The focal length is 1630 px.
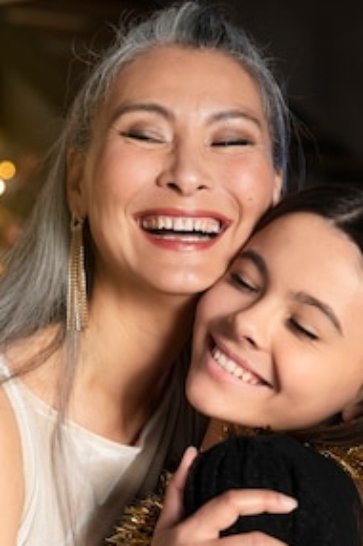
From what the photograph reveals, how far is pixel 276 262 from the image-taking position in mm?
1588

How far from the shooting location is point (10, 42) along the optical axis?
894cm

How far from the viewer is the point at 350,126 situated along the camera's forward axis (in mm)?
10999

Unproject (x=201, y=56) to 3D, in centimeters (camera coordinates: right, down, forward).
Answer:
(2, -23, 177)

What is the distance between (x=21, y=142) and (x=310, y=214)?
8.04 m

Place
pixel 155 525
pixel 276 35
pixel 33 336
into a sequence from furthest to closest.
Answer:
pixel 276 35 → pixel 33 336 → pixel 155 525

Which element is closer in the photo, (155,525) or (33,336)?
(155,525)

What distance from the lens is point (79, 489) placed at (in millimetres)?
1661

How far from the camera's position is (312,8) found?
36.4 feet

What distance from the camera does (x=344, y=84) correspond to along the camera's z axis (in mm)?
11028

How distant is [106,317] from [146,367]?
0.07 metres

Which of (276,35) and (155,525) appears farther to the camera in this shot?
(276,35)

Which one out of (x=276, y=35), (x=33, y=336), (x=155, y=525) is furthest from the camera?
(x=276, y=35)

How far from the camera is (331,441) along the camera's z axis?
5.06ft

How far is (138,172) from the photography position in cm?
169

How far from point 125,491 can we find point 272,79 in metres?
0.50

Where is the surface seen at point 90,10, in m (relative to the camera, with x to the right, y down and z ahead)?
(-0.52, -1.51, 9.55)

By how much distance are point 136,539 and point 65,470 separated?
198 mm

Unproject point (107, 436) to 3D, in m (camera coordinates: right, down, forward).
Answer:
(-0.08, 0.18, 1.75)

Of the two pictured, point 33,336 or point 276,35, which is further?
point 276,35

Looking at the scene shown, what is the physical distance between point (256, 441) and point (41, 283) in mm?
481

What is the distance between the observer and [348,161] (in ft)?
31.5

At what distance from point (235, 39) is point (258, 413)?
1.49 feet
